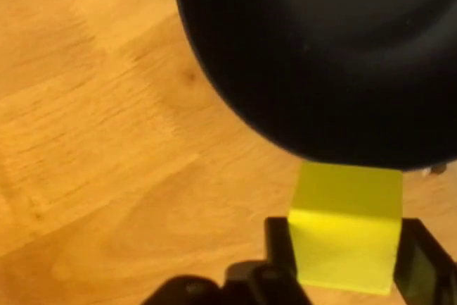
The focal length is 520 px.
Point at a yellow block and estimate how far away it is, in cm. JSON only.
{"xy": [346, 201], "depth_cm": 16.1}
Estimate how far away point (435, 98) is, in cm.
25.5
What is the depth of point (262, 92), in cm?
24.6
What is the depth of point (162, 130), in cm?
31.0
